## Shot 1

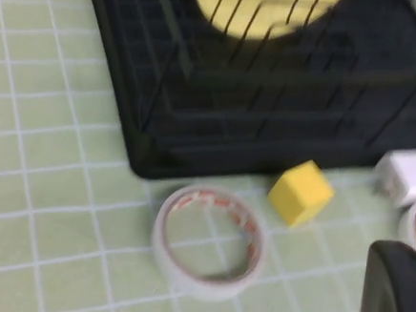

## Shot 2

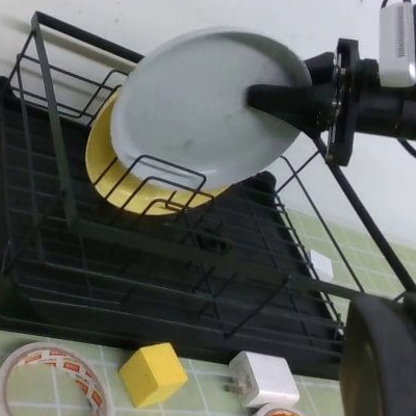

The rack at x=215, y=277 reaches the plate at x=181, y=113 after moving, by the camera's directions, 0.043 m left, 0.172 m up and 0.097 m back.
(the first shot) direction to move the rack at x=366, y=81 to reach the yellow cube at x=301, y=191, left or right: left
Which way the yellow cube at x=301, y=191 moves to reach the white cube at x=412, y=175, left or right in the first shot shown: right.
